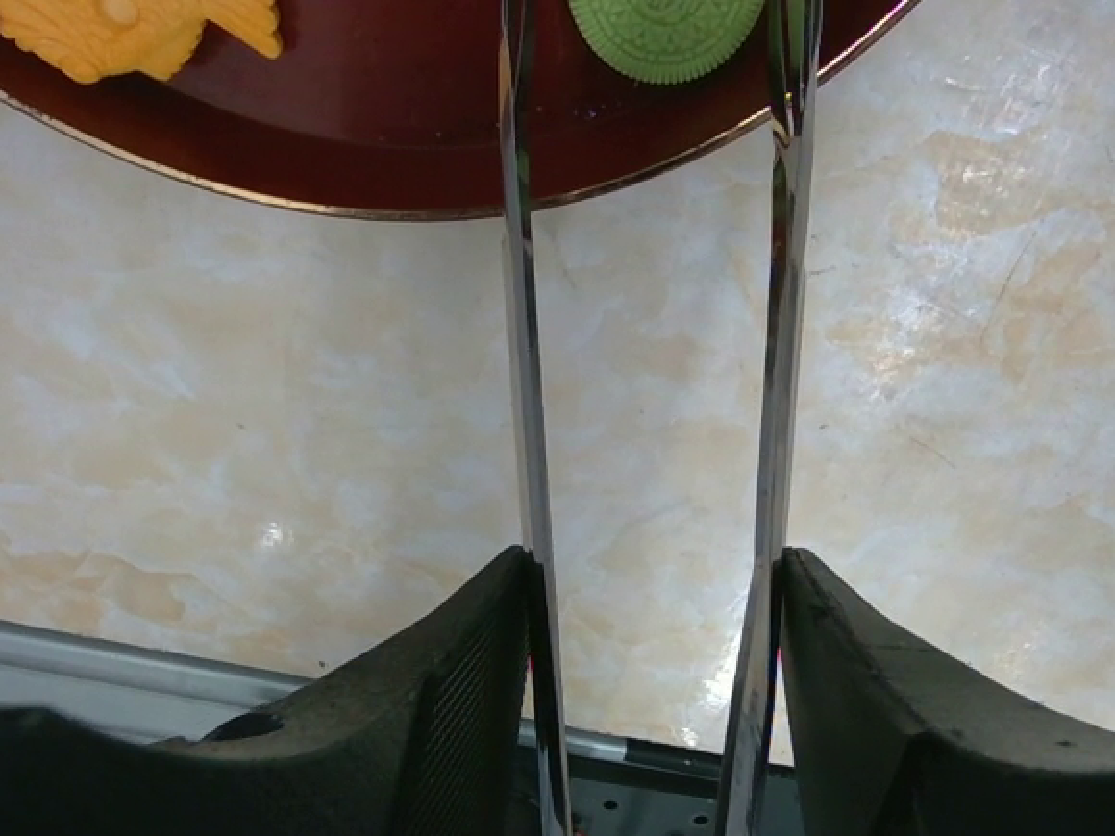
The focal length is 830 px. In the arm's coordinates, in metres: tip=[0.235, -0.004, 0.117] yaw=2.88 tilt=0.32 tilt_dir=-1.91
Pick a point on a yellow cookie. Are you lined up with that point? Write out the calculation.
Yellow cookie: pixel (100, 52)
Where the gripper would land: (646, 335)
Gap right in the image ≈ -0.118 m
Gap up in the image ≈ 0.076 m
Image right, in the arm's axes = (cos(yaw), sin(yaw)) = (cos(2.88), sin(2.88)) = (-0.966, 0.259)
Image up, in the arm's axes = (-sin(yaw), cos(yaw)) = (-0.259, -0.966)
Move = gap right × image right + gap up × image up = -0.118 × (-0.966, 0.259) + 0.076 × (-0.259, -0.966) = (0.094, -0.104) m
Goal = tip + move = (0.235, -0.004) + (0.094, -0.104) = (0.329, -0.108) m
Length of the move = √(0.094² + (-0.104)²) = 0.140 m
Lined up (within 0.02 m)? 0.140 ≥ 0.02, so no
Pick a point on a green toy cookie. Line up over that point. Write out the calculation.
Green toy cookie: pixel (662, 39)
Where the gripper would land: (646, 335)
Gap right in the image ≈ 0.004 m
Gap up in the image ≈ 0.079 m
Image right, in the arm's axes = (cos(yaw), sin(yaw)) = (cos(2.88), sin(2.88)) = (-0.966, 0.259)
Image up, in the arm's axes = (-sin(yaw), cos(yaw)) = (-0.259, -0.966)
Move = gap right × image right + gap up × image up = 0.004 × (-0.966, 0.259) + 0.079 × (-0.259, -0.966) = (-0.024, -0.075) m
Goal = tip + move = (0.235, -0.004) + (-0.024, -0.075) = (0.211, -0.079) m
Length of the move = √((-0.024)² + (-0.075)²) = 0.079 m
Lined up already (within 0.02 m)? 0.079 ≥ 0.02, so no
